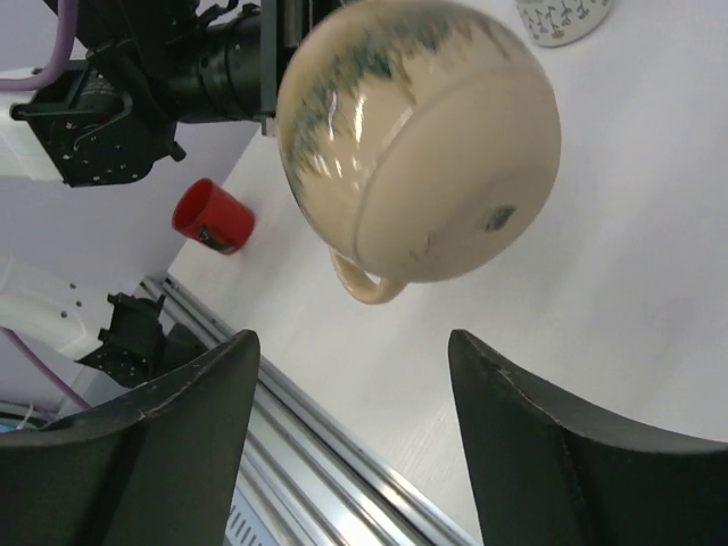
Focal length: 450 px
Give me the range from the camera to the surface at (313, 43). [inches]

Looks like 5.7 in.

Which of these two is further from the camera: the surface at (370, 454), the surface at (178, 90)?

The surface at (370, 454) is the farther one.

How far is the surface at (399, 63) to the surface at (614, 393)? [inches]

Looks like 11.0 in.

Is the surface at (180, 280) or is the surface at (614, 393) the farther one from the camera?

The surface at (180, 280) is further away.

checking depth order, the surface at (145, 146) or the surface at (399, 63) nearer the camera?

The surface at (399, 63) is nearer.

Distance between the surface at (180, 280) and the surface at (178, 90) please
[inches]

Around 21.0 in, point to point.

